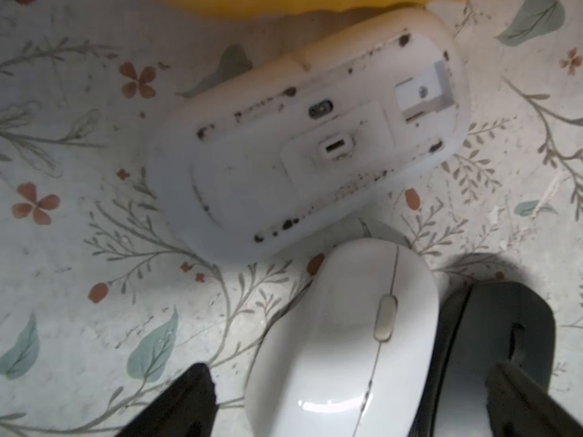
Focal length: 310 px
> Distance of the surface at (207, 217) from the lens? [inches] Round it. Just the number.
4
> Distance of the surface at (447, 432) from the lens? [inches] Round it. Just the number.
5
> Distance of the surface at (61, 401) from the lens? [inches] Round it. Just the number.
6
